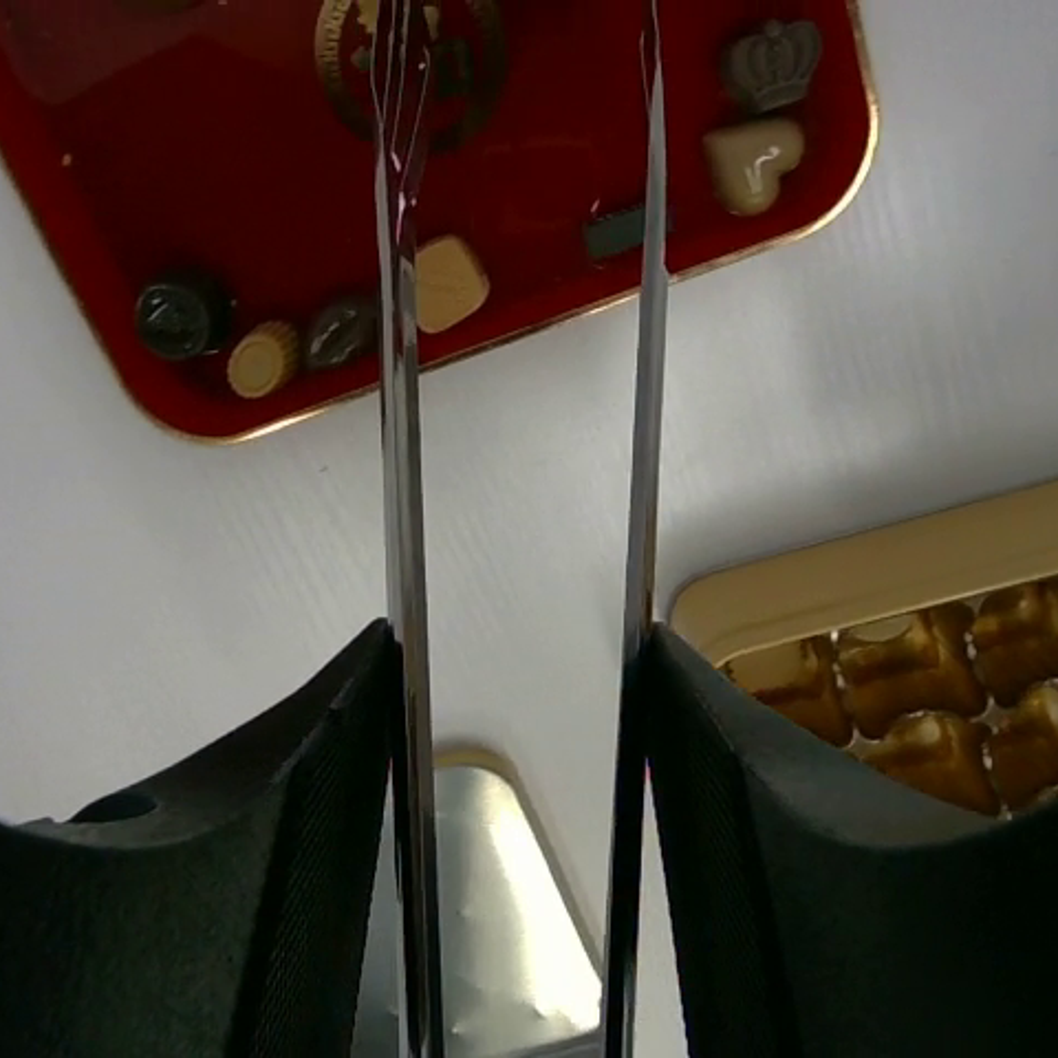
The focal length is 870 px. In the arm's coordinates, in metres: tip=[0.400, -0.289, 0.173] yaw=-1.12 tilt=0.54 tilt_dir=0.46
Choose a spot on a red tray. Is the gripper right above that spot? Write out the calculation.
Red tray: at (170, 142)
Where the gripper would land: (525, 436)
Error right in the image ≈ -0.108 m
Error up in the image ≈ 0.092 m
Image right, in the arm's axes = (cos(yaw), sin(yaw)) = (cos(-1.12), sin(-1.12)) = (0.436, -0.900)
Image up, in the arm's axes = (-sin(yaw), cos(yaw)) = (0.900, 0.436)
Move = error right · image right + error up · image up = -0.108 · (0.436, -0.900) + 0.092 · (0.900, 0.436) = (0.036, 0.137) m
Goal = tip + move = (0.400, -0.289) + (0.036, 0.137) = (0.436, -0.152) m
Length of the move = √(0.036² + 0.137²) = 0.142 m
Lined up (within 0.02 m)? 0.142 ≥ 0.02, so no
